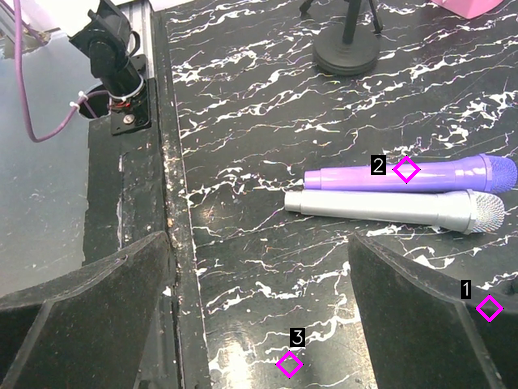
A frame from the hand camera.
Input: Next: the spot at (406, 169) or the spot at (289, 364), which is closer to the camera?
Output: the spot at (289, 364)
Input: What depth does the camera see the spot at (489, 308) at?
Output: ~6.2 centimeters
